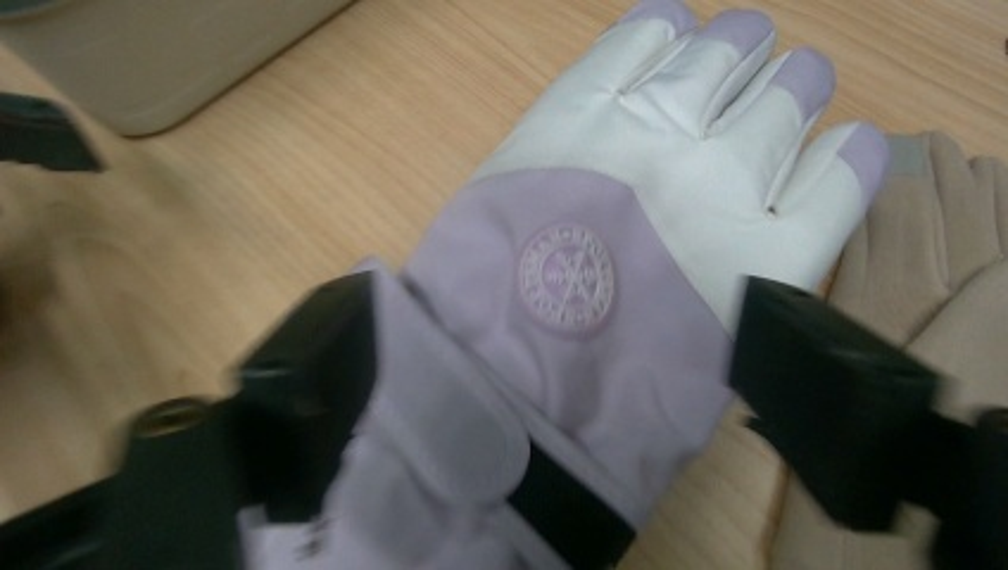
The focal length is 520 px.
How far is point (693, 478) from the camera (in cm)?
17.7
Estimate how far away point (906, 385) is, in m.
0.060
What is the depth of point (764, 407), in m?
0.080
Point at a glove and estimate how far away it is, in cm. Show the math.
Location: (650, 195)
Endpoints: (429, 234), (710, 432)
Size in the image = √((710 − 429)² + (432 − 234)²) = 344 px
Physical size ≈ 8.2 cm
Distance = focal length × physical size ÷ size in the image = 520 × 8.2 ÷ 344 = 12.4 cm
